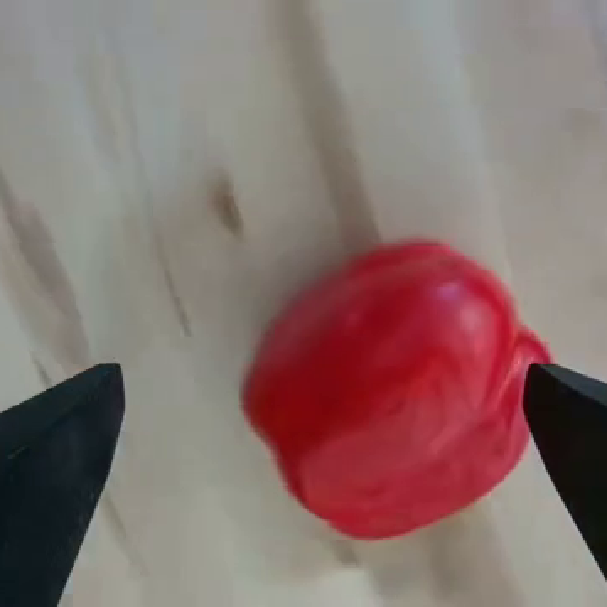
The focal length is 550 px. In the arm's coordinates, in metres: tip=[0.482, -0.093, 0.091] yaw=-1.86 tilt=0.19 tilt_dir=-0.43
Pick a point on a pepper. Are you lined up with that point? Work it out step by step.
Pepper: pixel (395, 386)
Where the gripper would land: (312, 323)
Error right in the picture ~ 0.023 m
Error up in the picture ~ -0.013 m
Picture right, in the arm's axes = (cos(yaw), sin(yaw)) = (cos(-1.86), sin(-1.86)) = (-0.285, -0.958)
Picture up, in the arm's axes = (-sin(yaw), cos(yaw)) = (0.958, -0.285)
Move = error right * picture right + error up * picture up = 0.023 * (-0.285, -0.958) + (-0.013) * (0.958, -0.285) = (-0.019, -0.018) m
Goal = tip + move = (0.482, -0.093) + (-0.019, -0.018) = (0.463, -0.111) m
Distance to move = sqrt((-0.019)**2 + (-0.018)**2) = 0.026 m
Lined up (within 0.02 m)? 0.026 >= 0.02, so no
